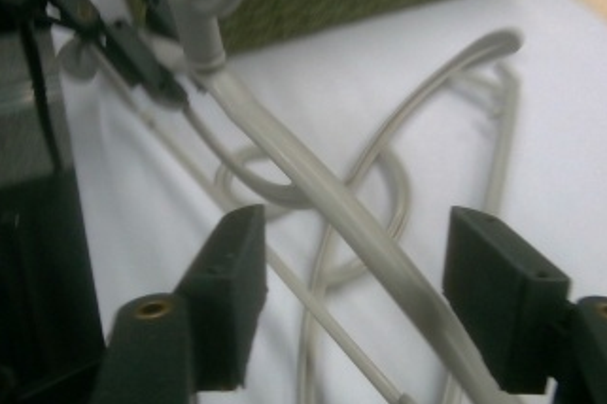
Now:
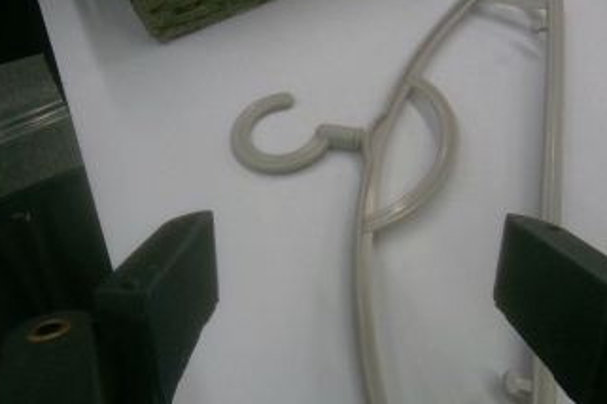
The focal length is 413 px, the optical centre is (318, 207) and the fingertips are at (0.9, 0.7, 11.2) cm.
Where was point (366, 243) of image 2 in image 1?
[320, 294]
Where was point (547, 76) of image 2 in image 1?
[494, 160]
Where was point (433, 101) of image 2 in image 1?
[394, 170]
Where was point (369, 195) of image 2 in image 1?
[328, 253]
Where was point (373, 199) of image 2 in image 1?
[330, 257]
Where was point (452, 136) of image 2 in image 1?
[407, 202]
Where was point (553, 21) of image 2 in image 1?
[507, 108]
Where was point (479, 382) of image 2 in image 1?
out of view
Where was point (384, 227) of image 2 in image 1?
[337, 283]
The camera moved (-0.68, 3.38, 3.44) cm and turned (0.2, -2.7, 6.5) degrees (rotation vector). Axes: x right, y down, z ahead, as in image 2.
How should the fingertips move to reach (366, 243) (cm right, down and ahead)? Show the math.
In image 1: (320, 294)
Lens distortion: small
With the camera's turn undone = (320, 294) rotated by (-0.2, 2.7, -6.5) degrees = (349, 294)
Disparity in y = 294 - 243 = 51 px
Pixels from centre = 294 - 207 = 87 px
Depth = (focal length × move down - pixels from centre × move ahead) / disparity = (413 × 3.38 - 87 × 3.44) / 51 = (1395.94 - 299.28) / 51 = 1096.66 / 51 = 21.5 cm
Right of the camera = (x - centre x) × depth / focal length = (366 - 318) × 21.5 / 413 = 2.5 cm
Down from the camera = (y - centre y) × depth / focal length = (243 - 207) × 21.5 / 413 = 1.9 cm
From the fingertips = (right, down, depth) - fingertips = (2.5, 1.9, 21.5) - (0.9, 0.7, 11.2) = (1.6, 1.2, 10.3) cm
Between the fingers? no
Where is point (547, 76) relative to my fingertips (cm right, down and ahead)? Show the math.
In image 1: (494, 160)
Lens distortion: small
With the camera's turn undone = (494, 160) rotated by (-0.2, 2.7, -6.5) degrees = (511, 139)
Disparity in y = 139 - 76 = 63 px
Pixels from centre = 139 - 207 = -68 px
Depth = (focal length × move down - pixels from centre × move ahead) / disparity = (413 × 3.38 - (-68) × 3.44) / 63 = (1395.94 - (-233.92)) / 63 = 1629.86 / 63 = 25.9 cm
Right of the camera ≈ 14.5 cm
Down from the camera ≈ -8.3 cm
From the fingertips = (right, down, depth) - fingertips = (14.5, -8.3, 25.9) - (0.9, 0.7, 11.2) = (13.6, -9.0, 14.7) cm
Between the fingers? no
